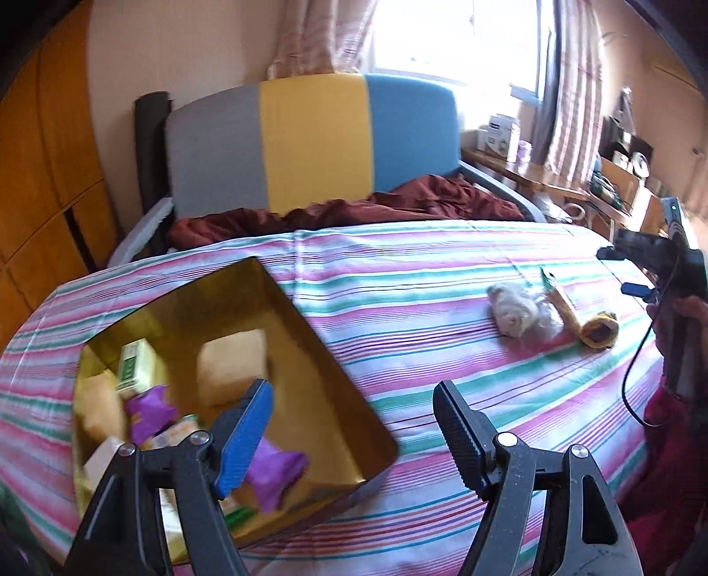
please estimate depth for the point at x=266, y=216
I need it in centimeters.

53.9 cm.

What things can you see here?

Striped cloth, gold container, small packages, black grippers, seat back, dark red cloth, curtains, window

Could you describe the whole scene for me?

A table covered with a striped cloth holds a gold-coloured open container filled with small packages and other items, and a few more things lie further along the cloth. Black gripper jaws reach in from the bottom, and a hand on the right holds another dark device. Behind the table are a seat back in grey, yellow and blue, a dark red cloth, and a bright window with curtains.

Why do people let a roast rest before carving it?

Resting helps the meat keep its juices when it is cut.

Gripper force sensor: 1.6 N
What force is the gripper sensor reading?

1.6 N

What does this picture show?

It shows black robot-style grippers over a striped tablecloth, with an open gold-coloured container of assorted items in a room with a bright window.

